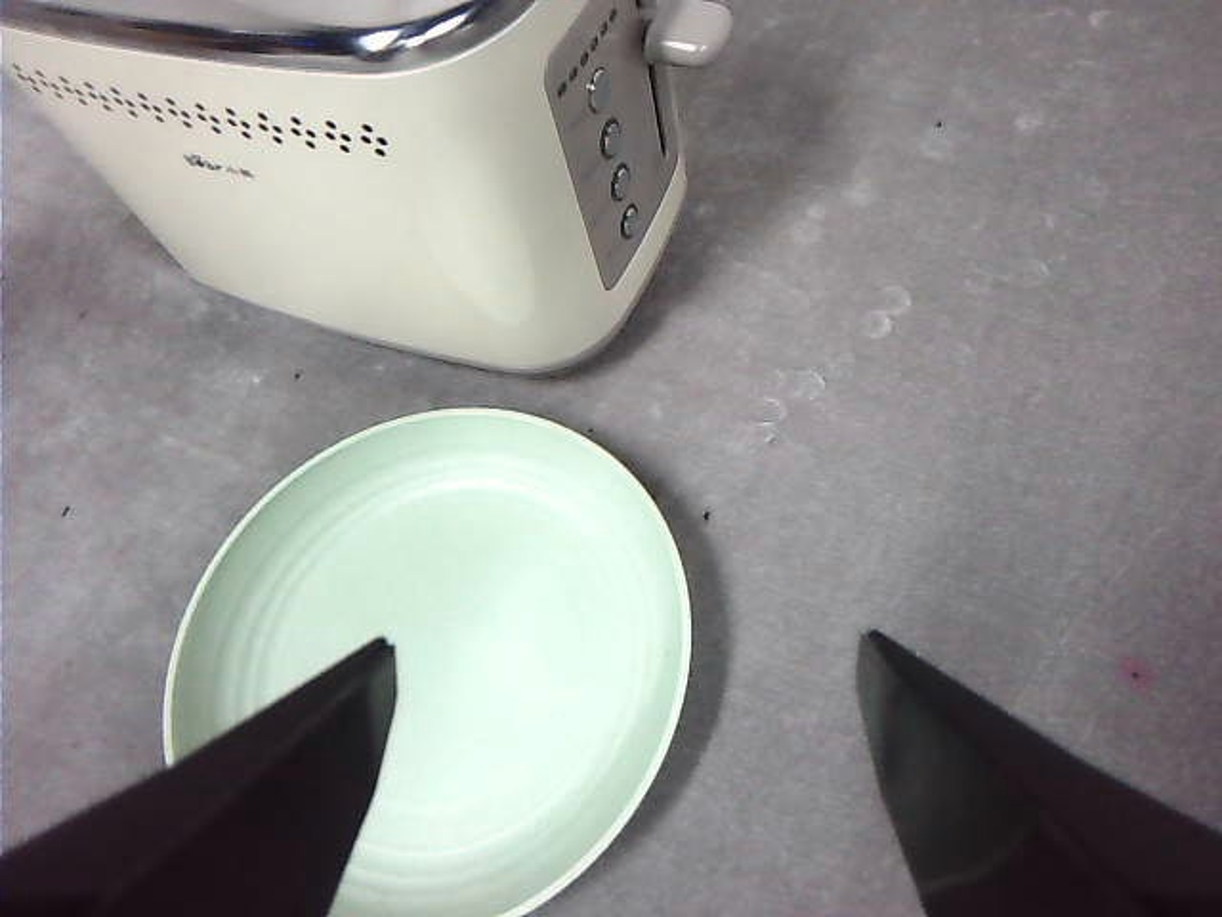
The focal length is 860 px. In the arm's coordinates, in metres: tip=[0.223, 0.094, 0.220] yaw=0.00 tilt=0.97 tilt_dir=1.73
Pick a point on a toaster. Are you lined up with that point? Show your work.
Toaster: pixel (447, 180)
Going straight down, the gripper lands at: (754, 873)
Error right in the picture ≈ -0.075 m
Error up in the picture ≈ 0.189 m
Picture right, in the arm's axes = (cos(yaw), sin(yaw)) = (cos(0.00), sin(0.00)) = (1.000, 0.000)
Picture up, in the arm's axes = (-sin(yaw), cos(yaw)) = (0.000, 1.000)
Move = error right × picture right + error up × picture up = -0.075 × (1.000, 0.000) + 0.189 × (0.000, 1.000) = (-0.075, 0.189) m
Goal = tip + move = (0.223, 0.094) + (-0.075, 0.189) = (0.148, 0.283) m
Distance to move = √((-0.075)² + 0.189²) = 0.203 m
Lined up (within 0.02 m)? 0.203 ≥ 0.02, so no
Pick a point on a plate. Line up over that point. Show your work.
Plate: pixel (482, 539)
Going straight down, the gripper lands at: (754, 873)
Error right in the picture ≈ -0.104 m
Error up in the picture ≈ 0.127 m
Picture right, in the arm's axes = (cos(yaw), sin(yaw)) = (cos(0.00), sin(0.00)) = (1.000, 0.000)
Picture up, in the arm's axes = (-sin(yaw), cos(yaw)) = (0.000, 1.000)
Move = error right × picture right + error up × picture up = -0.104 × (1.000, 0.000) + 0.127 × (0.000, 1.000) = (-0.104, 0.127) m
Goal = tip + move = (0.223, 0.094) + (-0.104, 0.127) = (0.119, 0.221) m
Distance to move = √((-0.104)² + 0.127²) = 0.164 m
Lined up before the move (within 0.02 m)? 0.164 ≥ 0.02, so no
